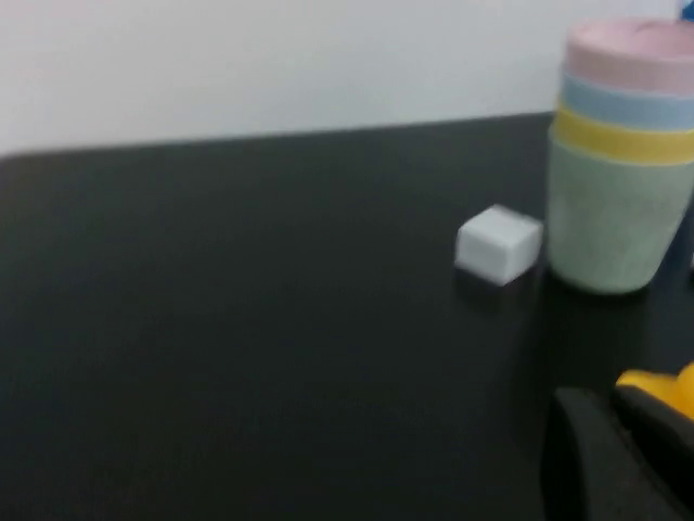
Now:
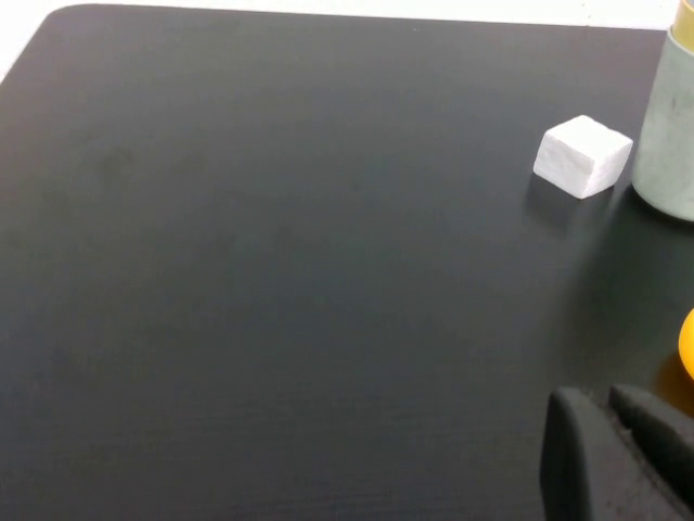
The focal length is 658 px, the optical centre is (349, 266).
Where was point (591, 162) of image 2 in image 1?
[506, 250]
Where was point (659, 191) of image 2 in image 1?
[574, 270]
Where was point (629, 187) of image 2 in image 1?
[547, 268]
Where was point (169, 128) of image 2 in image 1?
[101, 269]
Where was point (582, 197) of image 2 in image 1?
[504, 283]
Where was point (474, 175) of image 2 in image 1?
[402, 275]
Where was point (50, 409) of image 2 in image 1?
out of view
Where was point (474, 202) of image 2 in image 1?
[404, 302]
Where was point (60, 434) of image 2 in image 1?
out of view
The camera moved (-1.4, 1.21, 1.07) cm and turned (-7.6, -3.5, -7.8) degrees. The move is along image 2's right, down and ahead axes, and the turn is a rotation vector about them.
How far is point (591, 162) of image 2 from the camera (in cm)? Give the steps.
Same point in image 1: (506, 250)
Lens distortion: small
Without the rotation = (506, 250) rotated by (7.6, 3.5, 7.8) degrees = (558, 186)
Parallax in x = 558 - 591 = -33 px
Pixels from centre = 558 - 349 = 209 px
Depth = (focal length * move right - pixels from centre * move ahead) / parallax = (658 * (-1.4) - 209 * 1.07) / (-33) = (-921.2 - 223.63) / (-33) = -1144.83 / (-33) = 34.7 cm
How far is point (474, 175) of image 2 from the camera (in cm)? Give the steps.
Same point in image 1: (402, 275)
Lens distortion: small
Without the rotation = (402, 275) rotated by (7.6, 3.5, 7.8) degrees = (447, 197)
Parallax in x = 447 - 474 = -27 px
Pixels from centre = 447 - 349 = 98 px
Depth = (focal length * move right - pixels from centre * move ahead) / parallax = (658 * (-1.4) - 98 * 1.07) / (-27) = (-921.2 - 104.86) / (-27) = -1026.06 / (-27) = 38.0 cm
